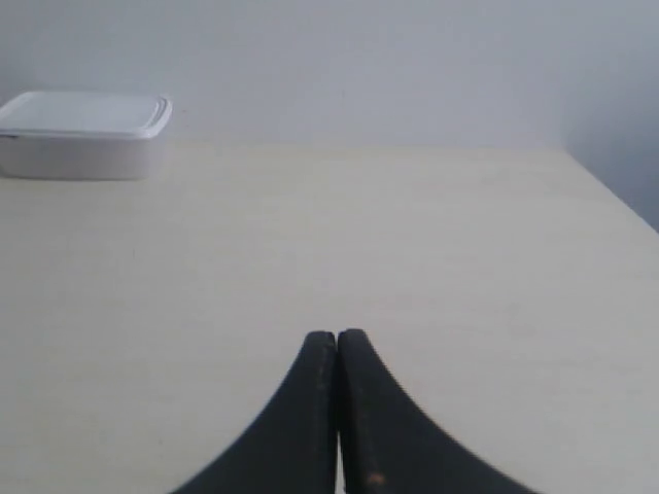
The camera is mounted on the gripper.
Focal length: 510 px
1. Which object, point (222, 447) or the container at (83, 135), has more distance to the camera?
The container at (83, 135).
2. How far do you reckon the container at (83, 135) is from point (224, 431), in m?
0.389m.
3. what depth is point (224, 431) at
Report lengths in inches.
12.9in.
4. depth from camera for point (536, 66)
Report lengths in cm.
70.1cm.
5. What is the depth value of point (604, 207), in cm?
63.6cm.
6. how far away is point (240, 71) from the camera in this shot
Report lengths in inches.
26.6in.
